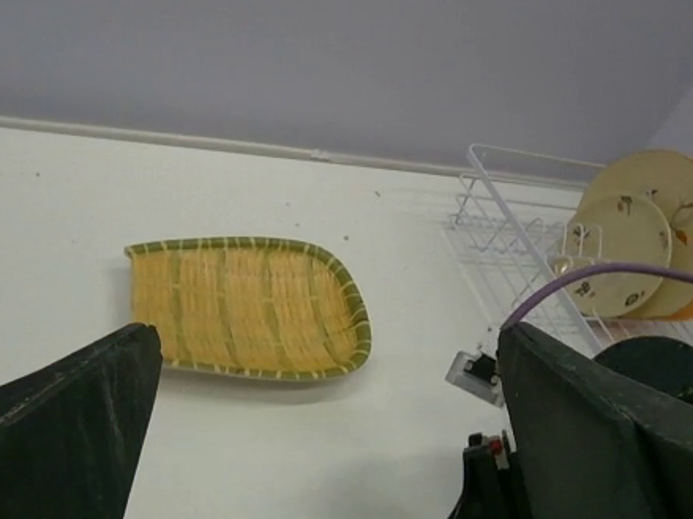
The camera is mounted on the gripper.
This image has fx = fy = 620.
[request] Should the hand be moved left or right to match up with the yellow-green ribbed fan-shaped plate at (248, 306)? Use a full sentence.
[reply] To line up with the yellow-green ribbed fan-shaped plate at (248, 306), the gripper must shift left.
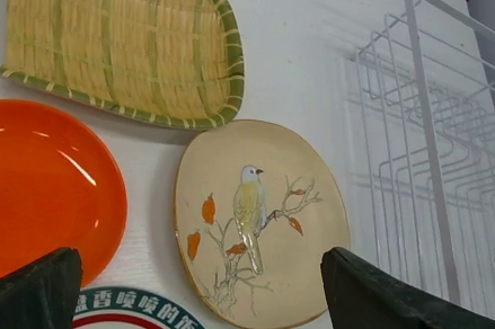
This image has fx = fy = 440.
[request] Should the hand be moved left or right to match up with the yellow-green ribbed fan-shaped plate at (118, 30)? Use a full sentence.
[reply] To line up with the yellow-green ribbed fan-shaped plate at (118, 30), the gripper must shift left.
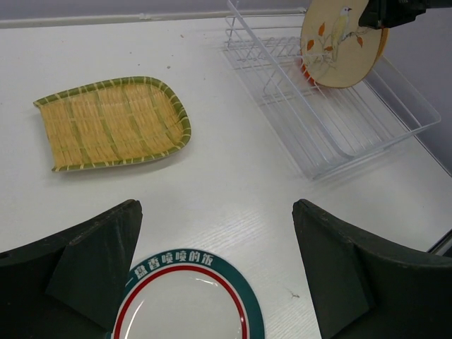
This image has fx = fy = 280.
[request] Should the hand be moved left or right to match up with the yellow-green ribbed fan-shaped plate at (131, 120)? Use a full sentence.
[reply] To line up with the yellow-green ribbed fan-shaped plate at (131, 120), the gripper must shift left.
